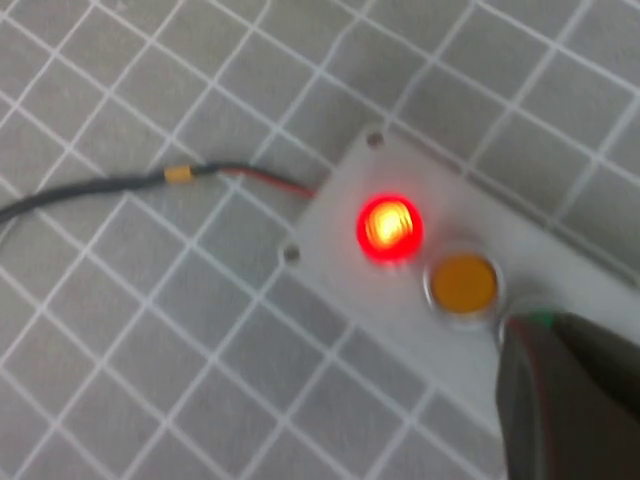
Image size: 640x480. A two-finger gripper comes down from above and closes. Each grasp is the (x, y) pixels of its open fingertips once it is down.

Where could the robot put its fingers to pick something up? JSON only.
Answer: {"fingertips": [[353, 313], [450, 172]]}

